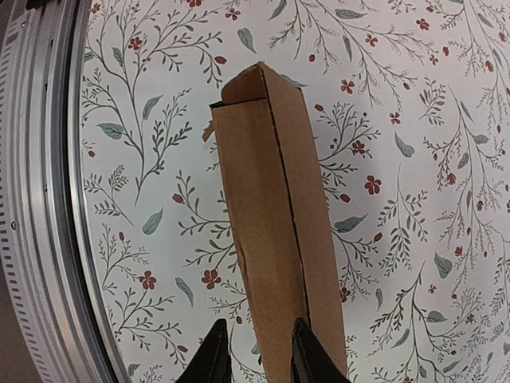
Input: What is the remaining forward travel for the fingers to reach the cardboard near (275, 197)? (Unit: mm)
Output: 58
